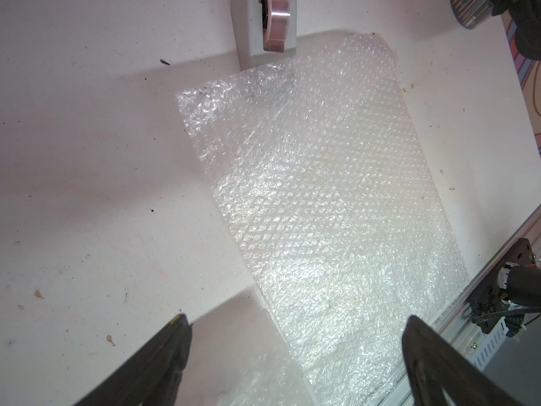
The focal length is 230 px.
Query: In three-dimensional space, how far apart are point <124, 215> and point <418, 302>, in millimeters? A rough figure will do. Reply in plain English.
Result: Roughly 382 millimetres in a straight line.
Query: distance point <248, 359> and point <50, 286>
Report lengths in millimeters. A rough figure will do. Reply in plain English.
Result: It comes to 183 millimetres.
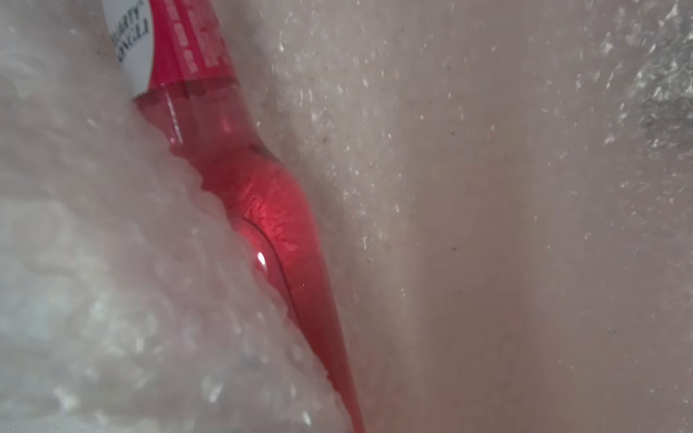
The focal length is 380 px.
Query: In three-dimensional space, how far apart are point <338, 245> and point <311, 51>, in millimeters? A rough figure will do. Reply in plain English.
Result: Roughly 69 millimetres in a straight line.
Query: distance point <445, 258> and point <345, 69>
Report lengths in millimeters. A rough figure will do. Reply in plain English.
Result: It comes to 85 millimetres.
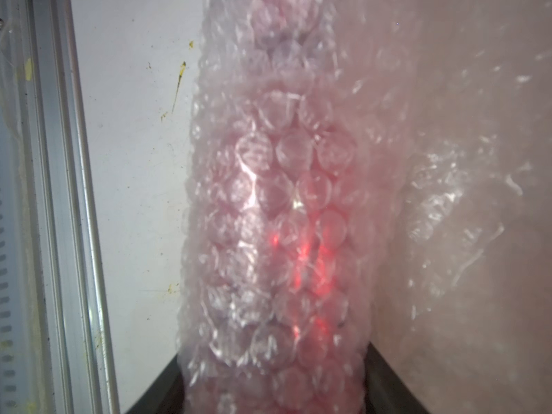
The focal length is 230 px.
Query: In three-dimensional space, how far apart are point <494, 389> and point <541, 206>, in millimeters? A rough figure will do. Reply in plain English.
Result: Roughly 71 millimetres in a straight line.
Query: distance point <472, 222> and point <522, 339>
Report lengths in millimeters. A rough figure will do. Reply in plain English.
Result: It comes to 45 millimetres.
